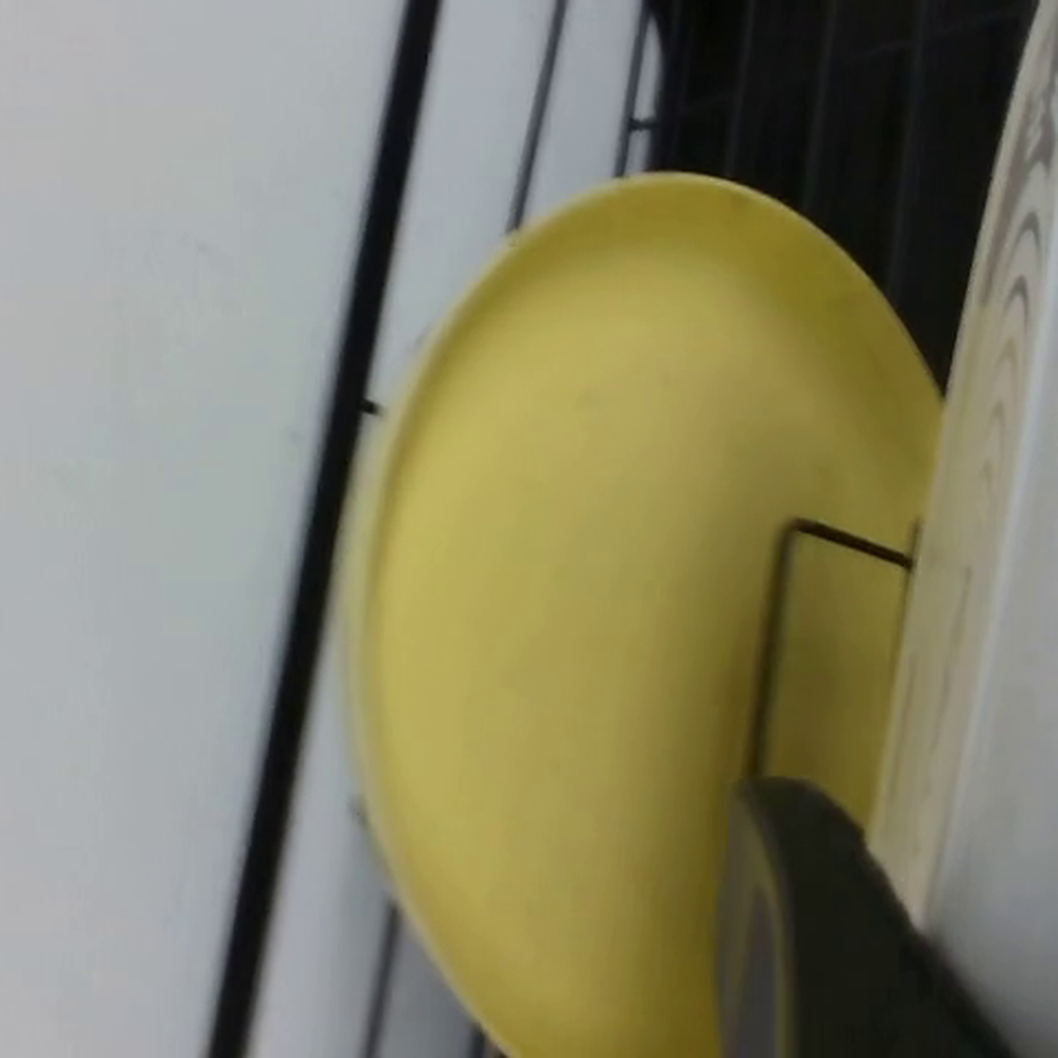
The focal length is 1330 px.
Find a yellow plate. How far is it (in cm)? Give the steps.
Pixel: (671, 375)
Edge pixels: (454, 987), (757, 194)
Apparent size = √((757 - 454)² + (987 - 194)²) = 849 px
Real size ≈ 18.4 cm
Distance from the camera = focal length · real size / apparent size = 1330 · 18.4 / 849 = 28.8 cm
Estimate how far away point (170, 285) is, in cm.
35.6
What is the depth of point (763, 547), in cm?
33.1
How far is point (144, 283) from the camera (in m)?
0.350
